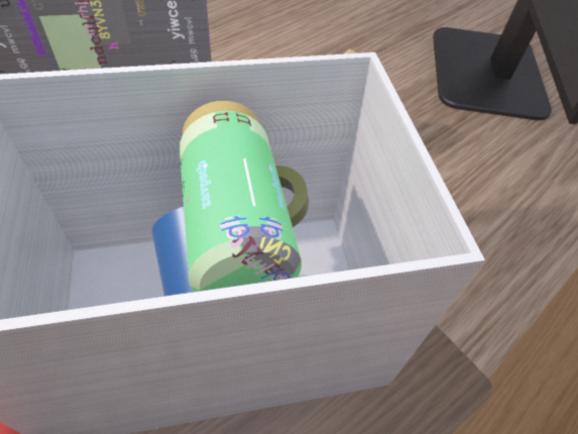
the monitor at <565, 40> camera depth = 20 inches.
front-most of the point at <494, 36>, the jar at <233, 202> = The jar at <233, 202>.
the point at <361, 367> z-depth = 14 inches.
the point at <134, 206> z-depth = 18 inches.
proximity winner the point at <242, 365> vs the point at <95, 198> = The point at <242, 365>.
the point at <316, 230> observed depth = 21 inches.
distance camera to the point at <399, 418> = 16 inches.
